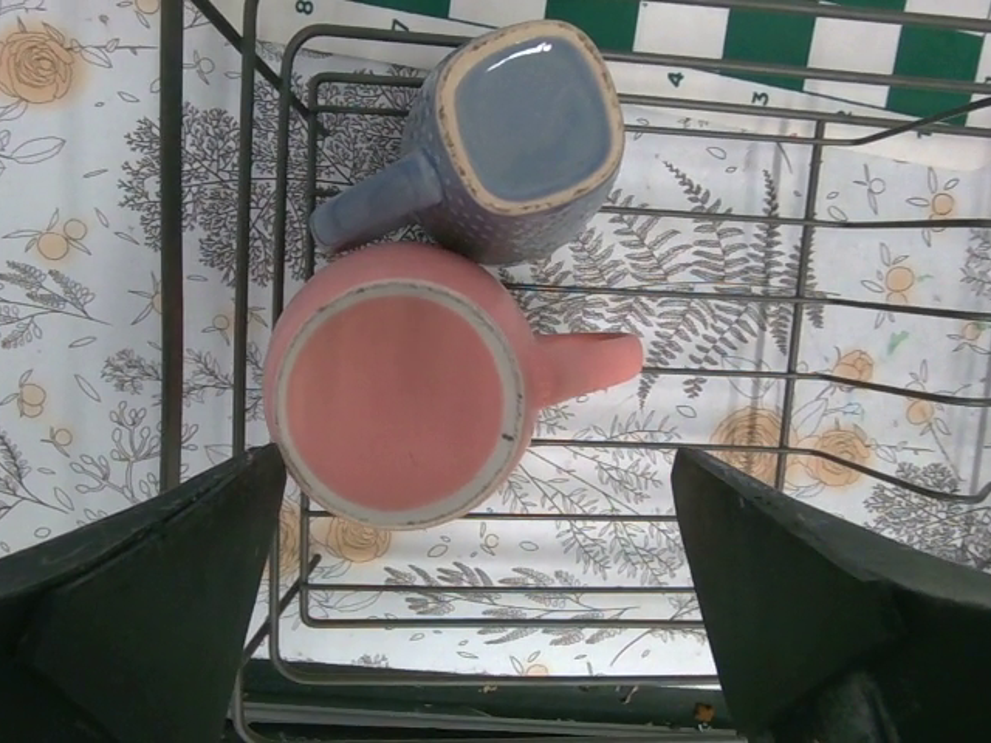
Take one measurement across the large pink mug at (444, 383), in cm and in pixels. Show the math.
Actual size ~ 6.2 cm
Edges: (341, 257), (513, 467)
Size in the image = sqrt((513 - 341)**2 + (467 - 257)**2) = 271 px
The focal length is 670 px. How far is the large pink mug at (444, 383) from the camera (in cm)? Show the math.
Depth = focal length * actual size / size in the image = 670 * 6.2 / 271 = 15.3 cm
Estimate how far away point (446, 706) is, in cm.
29.7
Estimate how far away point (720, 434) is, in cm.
29.0
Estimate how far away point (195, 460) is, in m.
0.27
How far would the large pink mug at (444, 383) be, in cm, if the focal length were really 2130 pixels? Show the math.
Depth = focal length * actual size / size in the image = 2130 * 6.2 / 271 = 48.7 cm
